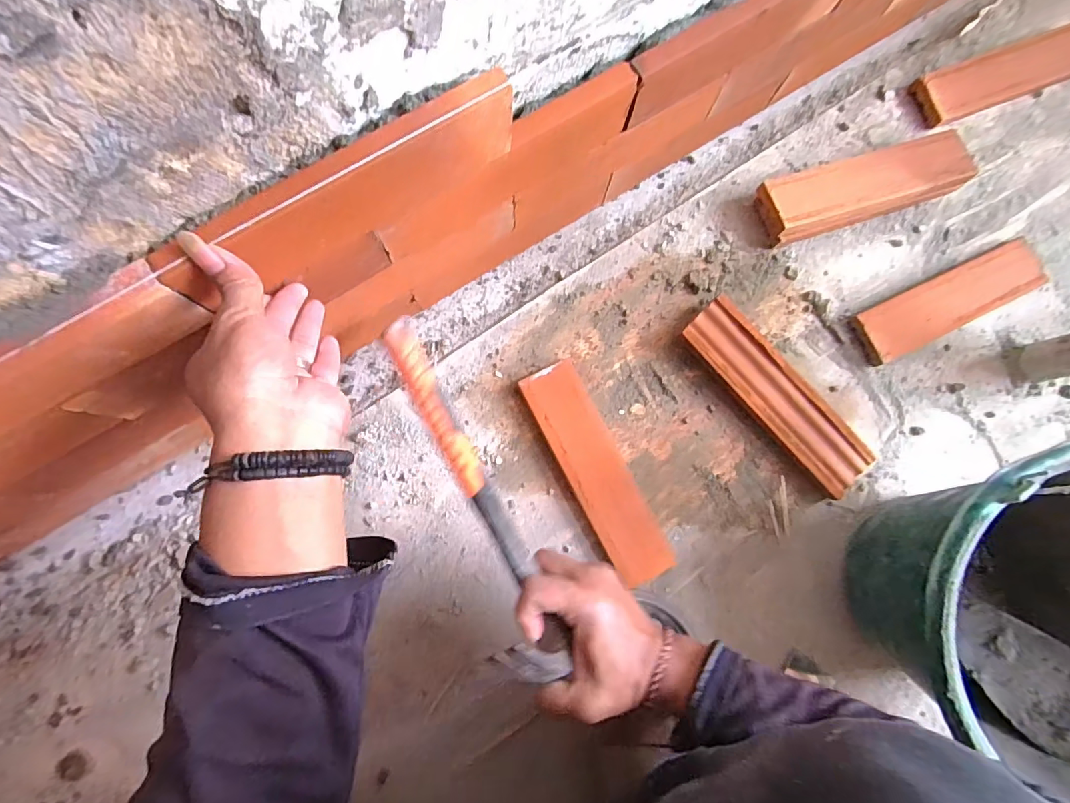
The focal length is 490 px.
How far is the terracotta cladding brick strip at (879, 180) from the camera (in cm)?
52.4
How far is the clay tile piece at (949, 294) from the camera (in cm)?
52.0
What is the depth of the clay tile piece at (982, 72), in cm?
56.6
